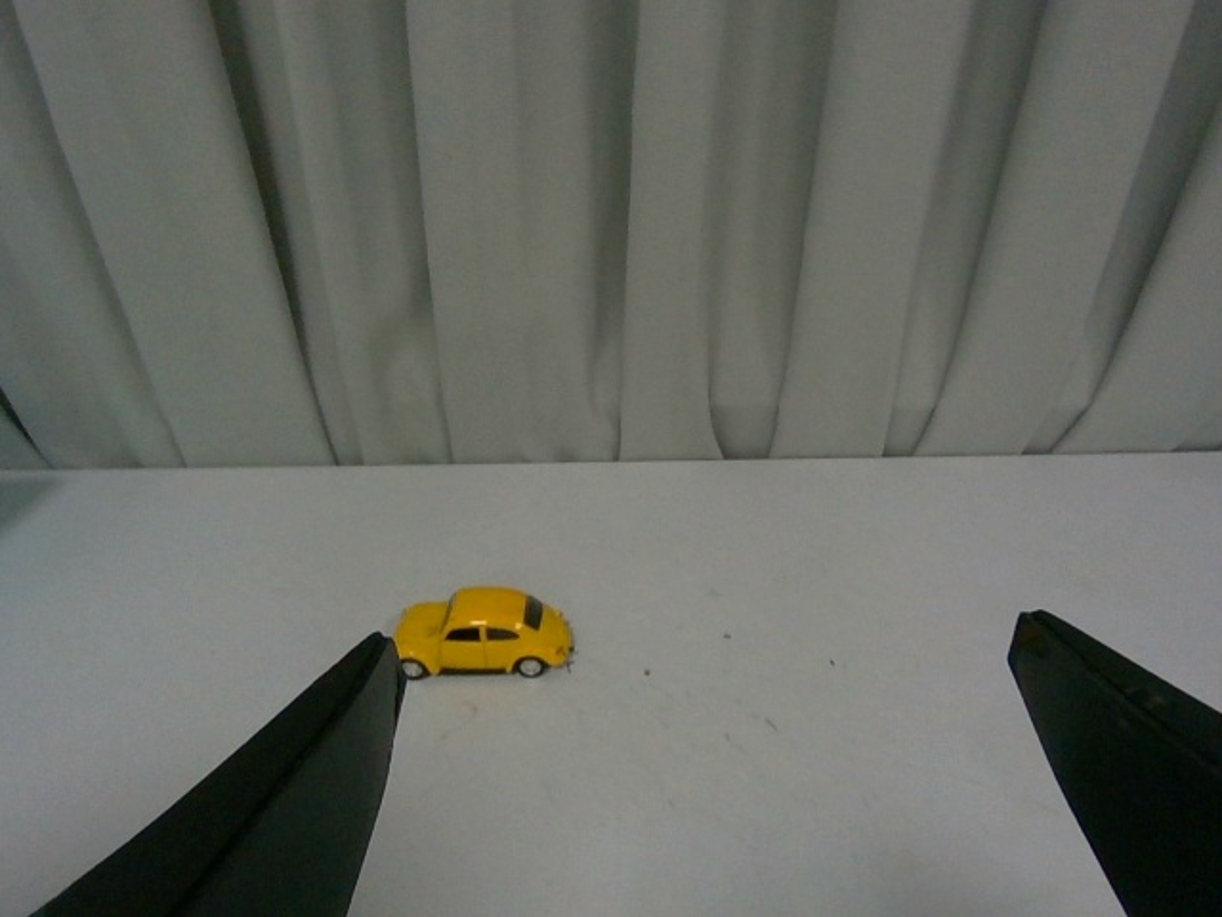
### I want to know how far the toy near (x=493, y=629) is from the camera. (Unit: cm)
Somewhere near 40.4 centimeters.

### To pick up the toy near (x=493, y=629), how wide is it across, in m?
It measures about 0.046 meters.

